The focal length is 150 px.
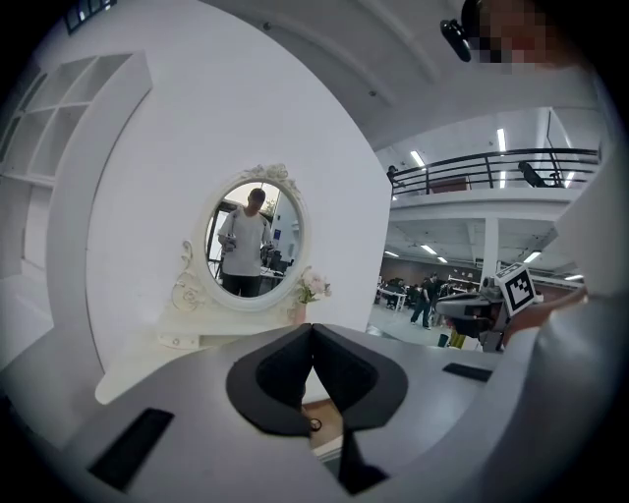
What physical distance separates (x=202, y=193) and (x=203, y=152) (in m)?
0.193

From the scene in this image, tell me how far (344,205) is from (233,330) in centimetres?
90.3

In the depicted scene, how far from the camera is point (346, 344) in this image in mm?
75

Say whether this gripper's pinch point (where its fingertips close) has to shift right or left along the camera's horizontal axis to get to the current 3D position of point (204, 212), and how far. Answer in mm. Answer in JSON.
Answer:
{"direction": "left", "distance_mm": 454}

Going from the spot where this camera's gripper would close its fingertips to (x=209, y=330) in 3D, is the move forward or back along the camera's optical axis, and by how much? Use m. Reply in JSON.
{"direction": "forward", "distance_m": 0.363}

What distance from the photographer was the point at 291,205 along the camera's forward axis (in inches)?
28.93

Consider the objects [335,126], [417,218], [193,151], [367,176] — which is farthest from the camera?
[417,218]

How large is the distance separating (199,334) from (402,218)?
12.426 feet

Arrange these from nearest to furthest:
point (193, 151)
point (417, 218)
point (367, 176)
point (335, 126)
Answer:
point (193, 151) → point (335, 126) → point (367, 176) → point (417, 218)

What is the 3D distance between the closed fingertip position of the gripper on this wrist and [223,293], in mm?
644

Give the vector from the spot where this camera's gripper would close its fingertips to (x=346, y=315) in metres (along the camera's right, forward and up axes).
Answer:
(0.229, 0.926, -0.428)

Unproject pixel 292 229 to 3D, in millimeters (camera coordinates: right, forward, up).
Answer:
(-113, 753, 112)

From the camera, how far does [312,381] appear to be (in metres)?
0.460

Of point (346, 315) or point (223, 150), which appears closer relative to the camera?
point (223, 150)

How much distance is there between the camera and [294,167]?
0.704 meters

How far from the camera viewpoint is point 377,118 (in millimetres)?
3095

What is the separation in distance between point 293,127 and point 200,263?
2.731 feet

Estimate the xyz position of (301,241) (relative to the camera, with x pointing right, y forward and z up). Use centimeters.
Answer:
(-6.9, 77.2, 5.2)

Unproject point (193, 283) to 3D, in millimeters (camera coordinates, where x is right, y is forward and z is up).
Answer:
(-504, 510, -135)

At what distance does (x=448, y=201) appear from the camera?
2.199 m

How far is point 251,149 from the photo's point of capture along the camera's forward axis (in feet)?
1.919

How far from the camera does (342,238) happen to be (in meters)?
0.932

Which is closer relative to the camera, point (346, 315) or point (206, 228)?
point (206, 228)

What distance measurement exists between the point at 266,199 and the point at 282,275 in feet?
1.266

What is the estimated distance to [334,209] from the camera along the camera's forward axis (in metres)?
0.871

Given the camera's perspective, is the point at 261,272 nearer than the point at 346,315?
Yes

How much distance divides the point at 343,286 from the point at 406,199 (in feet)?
10.094
